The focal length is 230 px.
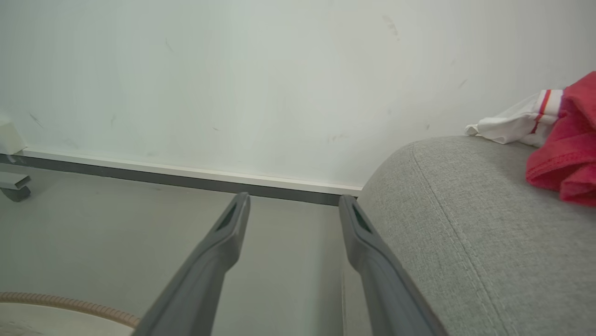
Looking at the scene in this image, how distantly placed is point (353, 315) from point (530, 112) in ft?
0.92

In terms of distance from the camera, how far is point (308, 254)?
0.53 metres

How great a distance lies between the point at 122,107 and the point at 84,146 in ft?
0.73

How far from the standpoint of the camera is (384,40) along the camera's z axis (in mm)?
408

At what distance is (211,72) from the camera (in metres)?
0.48

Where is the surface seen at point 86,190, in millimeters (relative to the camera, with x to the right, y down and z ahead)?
(-620, 13, 651)

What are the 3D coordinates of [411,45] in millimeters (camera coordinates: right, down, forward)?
(215, -260, 408)

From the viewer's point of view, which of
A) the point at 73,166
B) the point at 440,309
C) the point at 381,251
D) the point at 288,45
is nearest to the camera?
the point at 381,251

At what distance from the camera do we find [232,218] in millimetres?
94

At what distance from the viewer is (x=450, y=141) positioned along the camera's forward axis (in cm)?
25.7

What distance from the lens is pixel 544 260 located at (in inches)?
4.89

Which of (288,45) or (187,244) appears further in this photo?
(187,244)

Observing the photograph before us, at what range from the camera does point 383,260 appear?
0.07 metres

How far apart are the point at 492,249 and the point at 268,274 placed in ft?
1.36

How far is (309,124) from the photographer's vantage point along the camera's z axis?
52.6cm

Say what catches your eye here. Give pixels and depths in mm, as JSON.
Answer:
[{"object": "wall", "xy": [233, 70], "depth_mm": 474}]

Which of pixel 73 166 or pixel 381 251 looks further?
pixel 73 166

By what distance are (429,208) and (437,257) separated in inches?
1.87
